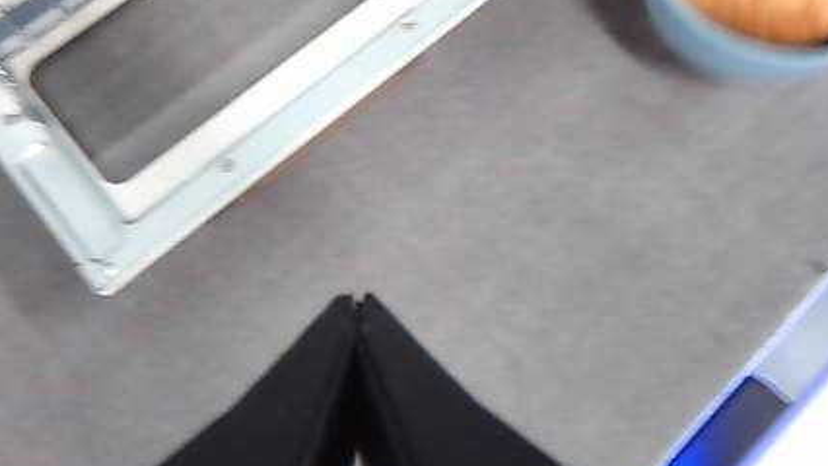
Q1. What direction, left or right, puts the gripper in line with the bowl near (x=692, y=32)?
A1. Right.

Q2. What is the depth value of the bowl near (x=692, y=32)? A rough figure will do.
A2. ~18 in.

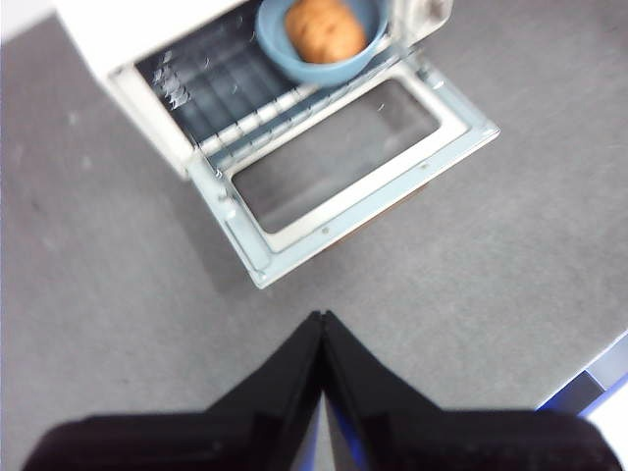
Q3. What direction, left or right, puts the gripper in line with the oven near (x=148, y=29)?
A3. Left.

Q4. What is the depth value of the oven near (x=148, y=29)? A rough figure will do.
A4. ~13 in.

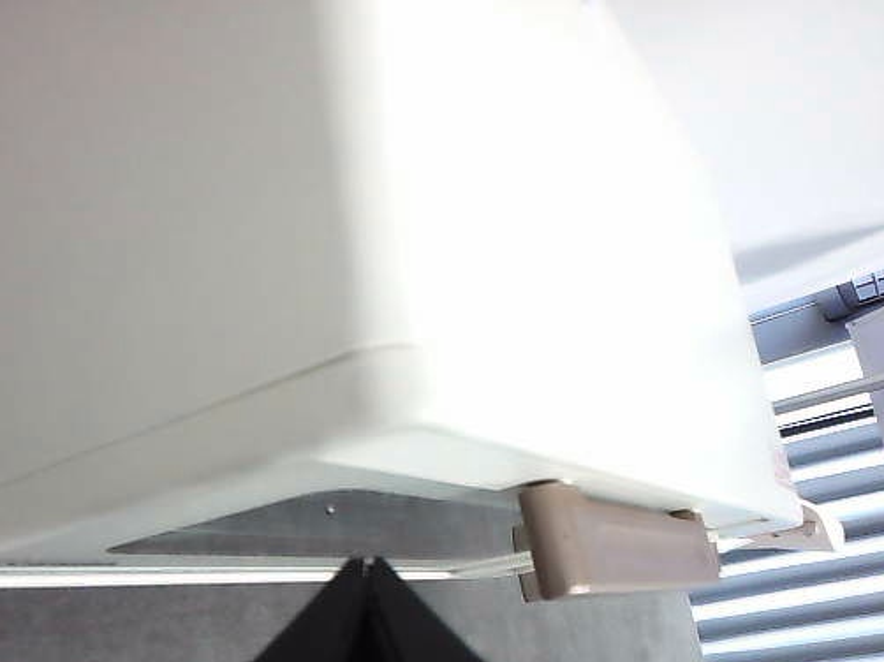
Q5. What direction, left or right, puts the gripper in line with the handle near (x=615, y=544)?
A5. Right.

Q6. What is the depth value of the handle near (x=615, y=544)? A rough figure will do.
A6. ~8 in.

